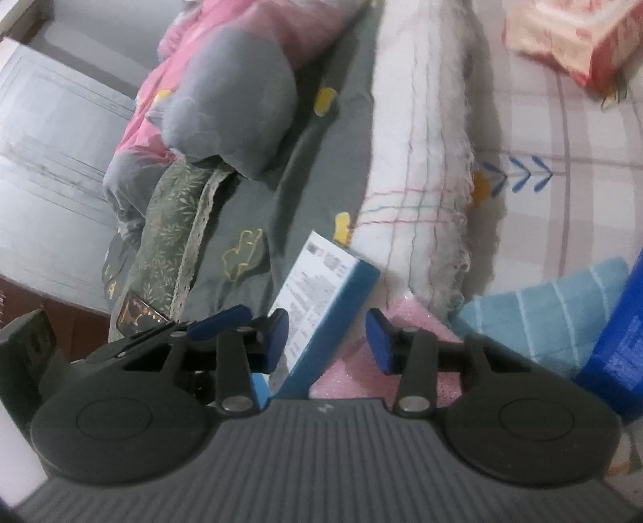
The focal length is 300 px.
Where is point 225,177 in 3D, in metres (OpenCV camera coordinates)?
(-0.165, -0.114, 0.456)

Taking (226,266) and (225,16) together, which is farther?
(225,16)

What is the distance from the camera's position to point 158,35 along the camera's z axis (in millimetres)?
2003

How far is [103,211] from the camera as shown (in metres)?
1.986

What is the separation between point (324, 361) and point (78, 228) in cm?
261.9

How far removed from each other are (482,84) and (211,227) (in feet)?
1.316

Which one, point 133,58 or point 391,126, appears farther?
point 133,58

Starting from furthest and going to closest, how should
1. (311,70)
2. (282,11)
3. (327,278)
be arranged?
1. (311,70)
2. (282,11)
3. (327,278)

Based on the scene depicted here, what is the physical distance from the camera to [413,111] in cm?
21.6

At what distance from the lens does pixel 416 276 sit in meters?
0.171

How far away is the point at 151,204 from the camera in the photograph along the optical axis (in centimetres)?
49.9

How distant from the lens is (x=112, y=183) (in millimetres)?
588

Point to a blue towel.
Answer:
(543, 306)

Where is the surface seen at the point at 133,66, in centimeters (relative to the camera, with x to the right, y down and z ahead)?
(-215.3, -201.1, 233.5)

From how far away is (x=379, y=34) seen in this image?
1.104ft

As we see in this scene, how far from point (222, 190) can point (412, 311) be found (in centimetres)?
38.4

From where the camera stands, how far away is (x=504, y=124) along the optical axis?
0.713ft

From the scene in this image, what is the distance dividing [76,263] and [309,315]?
259.0 cm
